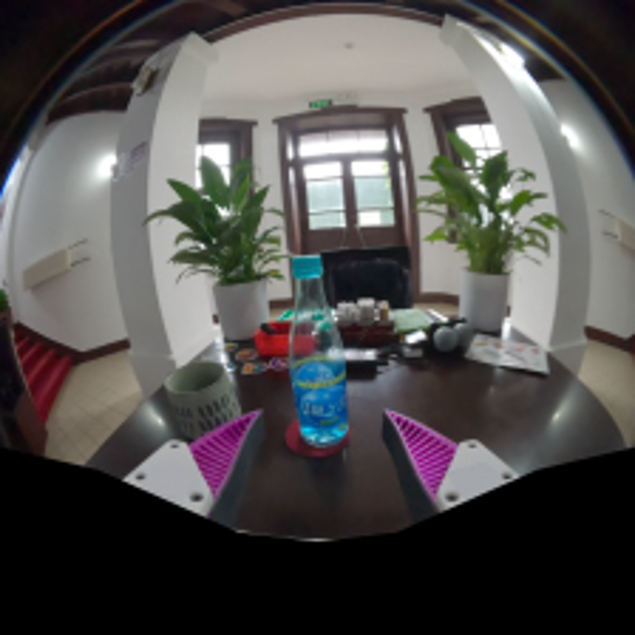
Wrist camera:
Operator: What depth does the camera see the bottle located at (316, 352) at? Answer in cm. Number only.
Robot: 24.7
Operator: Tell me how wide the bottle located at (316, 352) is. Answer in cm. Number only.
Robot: 5.6
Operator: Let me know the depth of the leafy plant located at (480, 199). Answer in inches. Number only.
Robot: 19.9
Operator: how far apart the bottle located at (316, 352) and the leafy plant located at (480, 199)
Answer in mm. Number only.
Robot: 620
